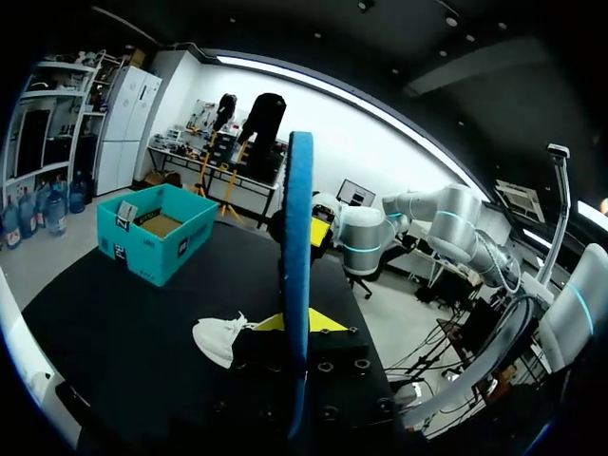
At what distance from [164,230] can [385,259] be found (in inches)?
84.53

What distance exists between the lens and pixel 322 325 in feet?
0.303

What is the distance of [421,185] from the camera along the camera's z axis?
324.9 cm

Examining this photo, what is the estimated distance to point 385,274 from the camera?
3626 millimetres

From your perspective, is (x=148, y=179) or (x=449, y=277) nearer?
(x=148, y=179)

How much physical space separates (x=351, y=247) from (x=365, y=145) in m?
3.083

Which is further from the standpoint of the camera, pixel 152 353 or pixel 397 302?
pixel 397 302

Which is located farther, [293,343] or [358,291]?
[358,291]

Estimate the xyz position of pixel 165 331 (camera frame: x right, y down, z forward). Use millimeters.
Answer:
(-306, 220, 334)

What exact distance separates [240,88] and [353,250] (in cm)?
348.8

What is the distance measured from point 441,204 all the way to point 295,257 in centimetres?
50.0

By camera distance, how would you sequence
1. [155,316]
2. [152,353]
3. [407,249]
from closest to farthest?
[152,353], [155,316], [407,249]

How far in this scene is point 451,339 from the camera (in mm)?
777

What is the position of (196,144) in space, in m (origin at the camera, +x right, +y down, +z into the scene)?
(-1.847, -1.535, 2.904)

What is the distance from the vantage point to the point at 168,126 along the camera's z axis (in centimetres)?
264.4

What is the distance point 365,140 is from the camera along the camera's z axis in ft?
9.810

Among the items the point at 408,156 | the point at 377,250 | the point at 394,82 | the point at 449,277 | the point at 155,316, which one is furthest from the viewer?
the point at 449,277

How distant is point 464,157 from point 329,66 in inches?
112.57

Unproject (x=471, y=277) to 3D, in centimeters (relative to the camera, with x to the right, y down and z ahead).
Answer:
(357.7, 94.8, 303.3)

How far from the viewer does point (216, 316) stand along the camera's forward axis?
453 millimetres

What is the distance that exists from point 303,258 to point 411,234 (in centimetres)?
404.9

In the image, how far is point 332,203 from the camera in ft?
1.662

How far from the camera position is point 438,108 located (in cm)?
234.1
